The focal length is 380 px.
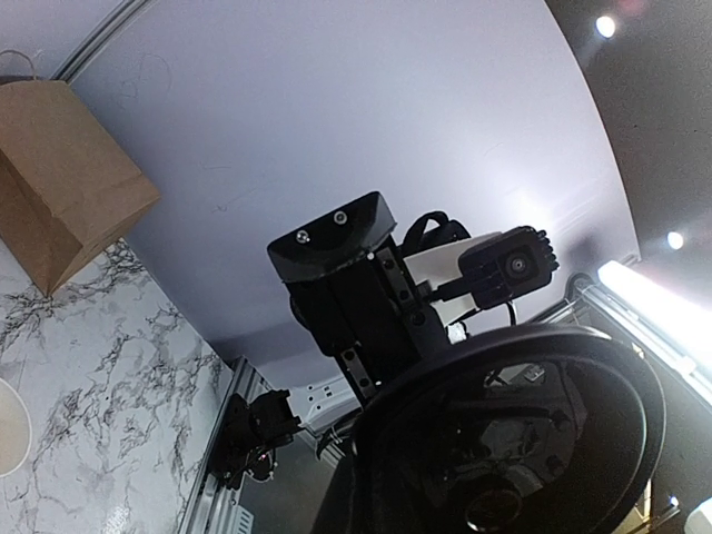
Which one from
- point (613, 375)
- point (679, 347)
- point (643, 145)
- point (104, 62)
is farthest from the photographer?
point (643, 145)

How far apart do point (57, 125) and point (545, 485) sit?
2.193 ft

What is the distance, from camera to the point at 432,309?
0.672ft

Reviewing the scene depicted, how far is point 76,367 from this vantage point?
385 mm

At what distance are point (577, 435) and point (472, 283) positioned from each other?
0.13m

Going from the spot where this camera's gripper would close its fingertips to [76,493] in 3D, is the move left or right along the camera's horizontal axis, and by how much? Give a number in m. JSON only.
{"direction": "left", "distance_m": 0.320}

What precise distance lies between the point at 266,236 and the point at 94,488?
1.714 feet

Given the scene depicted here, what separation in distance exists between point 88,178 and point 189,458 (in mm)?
436

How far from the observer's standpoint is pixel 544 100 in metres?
0.63

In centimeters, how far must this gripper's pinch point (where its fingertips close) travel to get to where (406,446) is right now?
1.4

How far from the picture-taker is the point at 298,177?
66.5 centimetres

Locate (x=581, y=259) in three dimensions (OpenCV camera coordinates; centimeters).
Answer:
(50.0, -3.4, 76.2)

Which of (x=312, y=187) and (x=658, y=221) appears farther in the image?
(x=658, y=221)

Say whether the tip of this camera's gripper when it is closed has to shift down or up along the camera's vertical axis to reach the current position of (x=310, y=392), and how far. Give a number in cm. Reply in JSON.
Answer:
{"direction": "down", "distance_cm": 13.3}

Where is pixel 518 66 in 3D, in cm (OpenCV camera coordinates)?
(30.1, -40.1, 60.6)

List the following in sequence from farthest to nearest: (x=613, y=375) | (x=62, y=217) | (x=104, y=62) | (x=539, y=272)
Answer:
(x=104, y=62)
(x=62, y=217)
(x=539, y=272)
(x=613, y=375)

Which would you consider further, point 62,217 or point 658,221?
point 658,221

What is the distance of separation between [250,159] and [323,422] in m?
0.48

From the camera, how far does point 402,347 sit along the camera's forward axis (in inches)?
8.39

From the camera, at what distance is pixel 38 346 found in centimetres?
34.2

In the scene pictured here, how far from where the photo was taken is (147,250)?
68.9cm

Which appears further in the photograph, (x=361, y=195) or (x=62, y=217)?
(x=361, y=195)

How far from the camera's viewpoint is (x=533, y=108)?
63.8 centimetres

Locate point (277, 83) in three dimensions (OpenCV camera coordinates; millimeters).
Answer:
(-152, -339, 600)

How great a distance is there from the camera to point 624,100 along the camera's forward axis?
4.843ft

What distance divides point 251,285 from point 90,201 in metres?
0.38

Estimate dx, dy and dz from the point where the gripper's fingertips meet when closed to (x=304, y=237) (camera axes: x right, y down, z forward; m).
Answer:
(-0.029, -0.071, 0.089)
